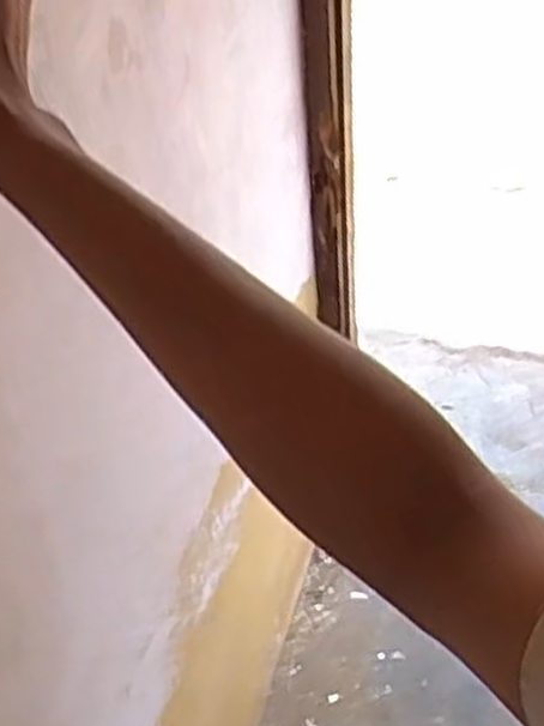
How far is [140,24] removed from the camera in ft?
2.668

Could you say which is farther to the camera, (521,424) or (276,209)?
(521,424)

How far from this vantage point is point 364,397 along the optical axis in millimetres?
390

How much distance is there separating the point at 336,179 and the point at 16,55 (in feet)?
3.668

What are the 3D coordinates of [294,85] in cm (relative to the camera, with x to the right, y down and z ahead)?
(3.2, -38.0, 130.1)

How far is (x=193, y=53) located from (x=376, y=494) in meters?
0.659

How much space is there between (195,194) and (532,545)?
0.700m

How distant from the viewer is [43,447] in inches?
29.78

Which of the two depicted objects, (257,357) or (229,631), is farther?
(229,631)

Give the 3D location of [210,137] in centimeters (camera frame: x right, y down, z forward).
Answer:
(-6.5, -23.9, 100.7)

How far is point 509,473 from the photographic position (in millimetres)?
2145

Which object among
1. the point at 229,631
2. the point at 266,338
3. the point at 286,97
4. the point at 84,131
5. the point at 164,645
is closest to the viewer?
the point at 266,338

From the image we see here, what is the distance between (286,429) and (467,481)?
8.3cm

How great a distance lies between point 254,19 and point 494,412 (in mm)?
1332

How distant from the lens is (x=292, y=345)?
15.60 inches

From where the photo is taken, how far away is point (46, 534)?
793mm

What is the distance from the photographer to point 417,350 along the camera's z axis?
7.719 ft

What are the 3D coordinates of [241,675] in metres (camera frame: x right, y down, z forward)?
(-0.058, 0.588, 1.682)

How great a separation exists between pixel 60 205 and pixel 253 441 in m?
0.130

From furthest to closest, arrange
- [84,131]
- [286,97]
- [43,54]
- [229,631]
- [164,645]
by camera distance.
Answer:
[229,631], [286,97], [164,645], [84,131], [43,54]

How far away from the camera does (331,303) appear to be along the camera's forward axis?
5.365 feet

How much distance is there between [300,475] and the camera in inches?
15.94
